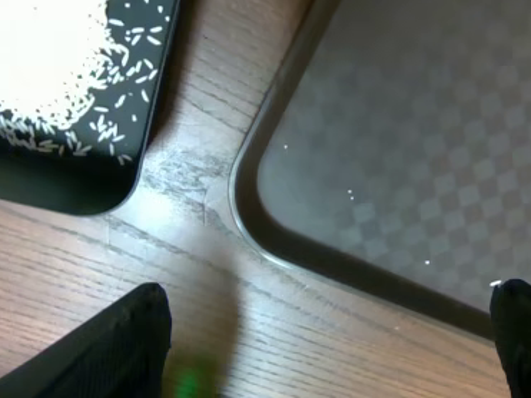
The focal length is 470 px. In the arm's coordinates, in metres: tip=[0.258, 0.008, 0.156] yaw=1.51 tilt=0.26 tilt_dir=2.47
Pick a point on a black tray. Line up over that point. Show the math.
Black tray: pixel (79, 185)
Spot straight below the gripper: (285, 128)
Offset right in the picture ≈ -0.106 m
Offset up in the picture ≈ -0.024 m
Picture right, in the arm's axes = (cos(yaw), sin(yaw)) = (cos(1.51), sin(1.51)) = (0.061, 0.998)
Picture up, in the arm's axes = (-sin(yaw), cos(yaw)) = (-0.998, 0.061)
Move = offset right * picture right + offset up * picture up = -0.106 * (0.061, 0.998) + (-0.024) * (-0.998, 0.061) = (0.017, -0.107) m
New position = tip + move = (0.258, 0.008) + (0.017, -0.107) = (0.275, -0.099) m
Distance to move = sqrt(0.017^2 + (-0.107)^2) = 0.108 m
Lined up already (within 0.02 m)? 0.108 >= 0.02, so no
